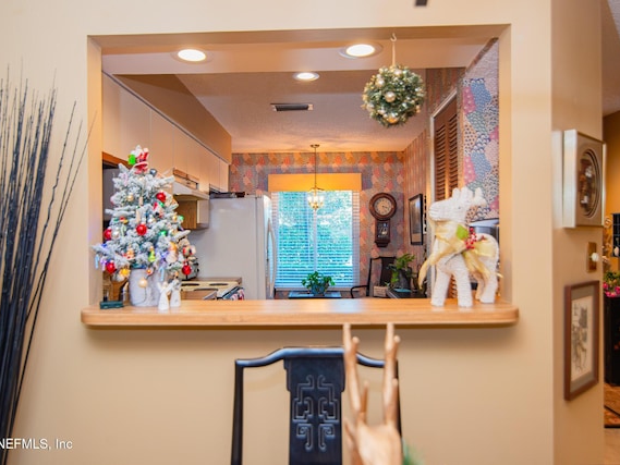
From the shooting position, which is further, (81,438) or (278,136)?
(278,136)

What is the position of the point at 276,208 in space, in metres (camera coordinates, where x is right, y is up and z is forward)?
(-0.50, 0.36, 6.43)

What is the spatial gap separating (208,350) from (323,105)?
2882 mm

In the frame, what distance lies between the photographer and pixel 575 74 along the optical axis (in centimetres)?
171

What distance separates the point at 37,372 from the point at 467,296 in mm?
1609

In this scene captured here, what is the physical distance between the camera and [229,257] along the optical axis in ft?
13.5

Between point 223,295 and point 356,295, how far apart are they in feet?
11.0

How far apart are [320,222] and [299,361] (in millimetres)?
5282

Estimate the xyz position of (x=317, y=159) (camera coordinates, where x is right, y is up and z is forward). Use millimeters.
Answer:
(110, 1074, 6383)

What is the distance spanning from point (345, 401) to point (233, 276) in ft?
8.57

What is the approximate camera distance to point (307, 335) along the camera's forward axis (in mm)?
1634

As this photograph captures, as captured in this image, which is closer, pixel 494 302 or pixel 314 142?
pixel 494 302

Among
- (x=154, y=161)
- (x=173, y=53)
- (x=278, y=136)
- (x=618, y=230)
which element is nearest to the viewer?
(x=173, y=53)

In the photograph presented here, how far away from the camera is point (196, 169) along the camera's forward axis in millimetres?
3720

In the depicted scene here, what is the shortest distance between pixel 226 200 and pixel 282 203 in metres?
2.37

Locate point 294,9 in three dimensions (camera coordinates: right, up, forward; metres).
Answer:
(-0.06, 0.82, 1.60)

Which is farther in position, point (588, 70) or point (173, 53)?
point (173, 53)

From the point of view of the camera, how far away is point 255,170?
6.37 meters

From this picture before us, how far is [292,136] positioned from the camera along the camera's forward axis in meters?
5.28

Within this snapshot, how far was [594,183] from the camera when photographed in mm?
1709

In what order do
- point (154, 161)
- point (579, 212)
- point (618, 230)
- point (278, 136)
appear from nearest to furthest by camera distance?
point (579, 212) → point (154, 161) → point (618, 230) → point (278, 136)

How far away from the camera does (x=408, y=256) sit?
16.6ft

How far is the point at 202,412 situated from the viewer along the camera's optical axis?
5.34ft
